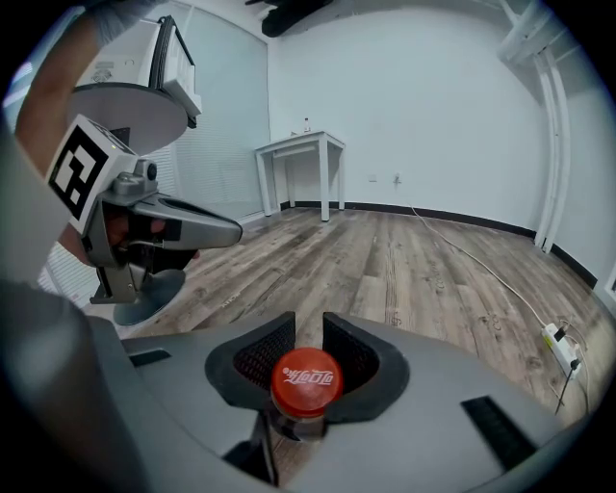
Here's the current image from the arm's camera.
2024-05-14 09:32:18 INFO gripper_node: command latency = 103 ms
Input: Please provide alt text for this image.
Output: A wide-angle view from a gripper holding a red-capped item in a white-walled room with a wood-look floor.
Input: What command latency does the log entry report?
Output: The log entry reports a command latency of 103 ms.
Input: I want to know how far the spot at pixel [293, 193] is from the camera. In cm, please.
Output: 185.3
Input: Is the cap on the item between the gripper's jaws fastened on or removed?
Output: Fastened on
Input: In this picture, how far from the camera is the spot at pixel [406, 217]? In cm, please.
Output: 122.6
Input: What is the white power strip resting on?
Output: The wood-look floor
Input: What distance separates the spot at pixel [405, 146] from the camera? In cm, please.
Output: 107.2
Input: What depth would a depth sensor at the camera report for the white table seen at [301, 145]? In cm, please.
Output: 110.0
